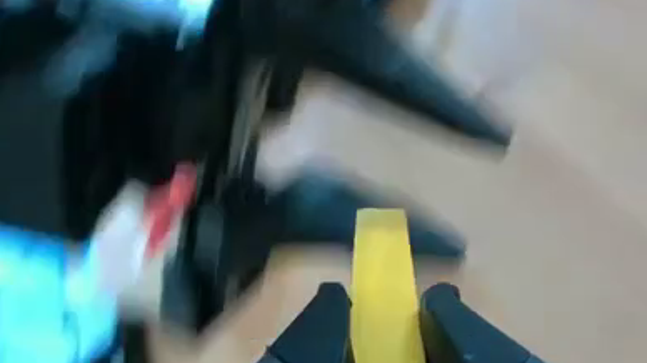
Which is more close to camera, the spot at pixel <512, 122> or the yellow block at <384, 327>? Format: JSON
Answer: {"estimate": "yellow block at <384, 327>"}
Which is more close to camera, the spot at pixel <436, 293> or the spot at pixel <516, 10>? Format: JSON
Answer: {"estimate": "spot at pixel <436, 293>"}
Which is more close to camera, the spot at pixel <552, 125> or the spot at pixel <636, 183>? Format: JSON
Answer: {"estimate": "spot at pixel <636, 183>"}
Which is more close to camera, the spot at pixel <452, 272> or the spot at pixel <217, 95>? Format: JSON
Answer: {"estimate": "spot at pixel <217, 95>"}
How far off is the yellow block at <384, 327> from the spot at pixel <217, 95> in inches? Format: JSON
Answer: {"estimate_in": 4.4}
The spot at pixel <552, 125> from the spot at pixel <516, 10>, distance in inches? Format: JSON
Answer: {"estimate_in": 4.8}
